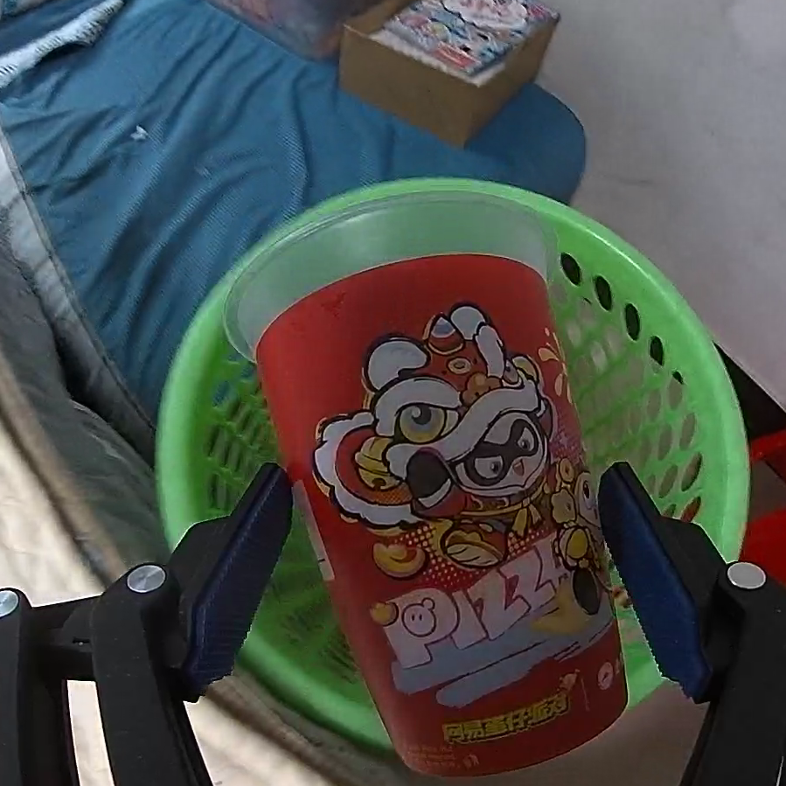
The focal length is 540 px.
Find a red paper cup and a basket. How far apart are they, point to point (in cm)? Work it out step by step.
Red paper cup: pixel (412, 375), depth ~ 9.8 cm
Basket: pixel (650, 387), depth ~ 28.8 cm
Offset across the image ~ 12.6 cm
Depth offset = 28.8 - 9.8 = 19.0 cm
Distance = sqrt(offset across the image**2 + depth offset**2) = sqrt(12.6**2 + 19.0**2) = 22.8 cm
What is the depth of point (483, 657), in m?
0.086
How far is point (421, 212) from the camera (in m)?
0.105
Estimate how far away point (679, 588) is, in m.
0.071
